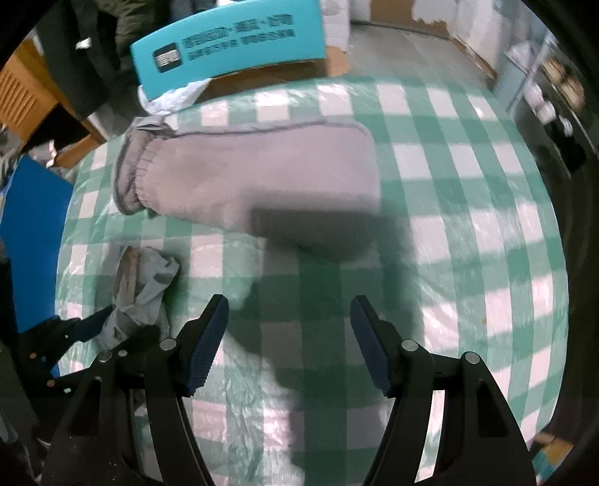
which farther point (291, 101) vs the slipper at (254, 179): Point (291, 101).
point (464, 250)-point (102, 267) closer to camera: Point (464, 250).
dist the slipper at (254, 179) to point (148, 302): 5.0 inches.
point (99, 186) rearward offset from point (254, 240): 1.2 inches.
